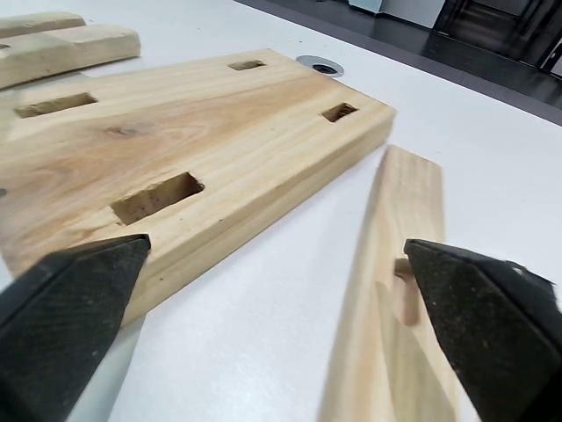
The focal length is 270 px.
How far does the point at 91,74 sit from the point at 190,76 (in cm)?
9.3

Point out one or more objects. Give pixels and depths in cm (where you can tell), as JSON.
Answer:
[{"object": "slotted leg", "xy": [399, 221], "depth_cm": 14.0}, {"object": "round cable port", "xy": [319, 66]}, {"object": "seat board", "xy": [202, 122], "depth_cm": 15.2}]

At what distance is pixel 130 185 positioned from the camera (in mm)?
114

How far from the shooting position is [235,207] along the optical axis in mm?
115

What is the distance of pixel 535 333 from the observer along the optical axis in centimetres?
5.0

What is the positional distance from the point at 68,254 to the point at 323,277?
9.6 centimetres

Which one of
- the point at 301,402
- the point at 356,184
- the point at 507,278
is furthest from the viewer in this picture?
the point at 356,184

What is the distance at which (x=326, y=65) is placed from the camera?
30.7 cm

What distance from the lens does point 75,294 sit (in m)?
0.062

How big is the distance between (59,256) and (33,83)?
21.1cm

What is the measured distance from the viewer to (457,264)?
0.070 m

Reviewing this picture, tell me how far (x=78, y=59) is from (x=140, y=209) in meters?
0.180

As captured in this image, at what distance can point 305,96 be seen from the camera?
0.194 metres

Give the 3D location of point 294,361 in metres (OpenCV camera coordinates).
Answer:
(0.005, 0.051, 0.101)

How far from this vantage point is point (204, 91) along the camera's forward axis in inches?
6.90

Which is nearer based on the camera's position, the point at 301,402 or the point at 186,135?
the point at 301,402

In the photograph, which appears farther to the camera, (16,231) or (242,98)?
(242,98)

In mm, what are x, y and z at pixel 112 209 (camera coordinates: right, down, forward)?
(-67, -6, 107)
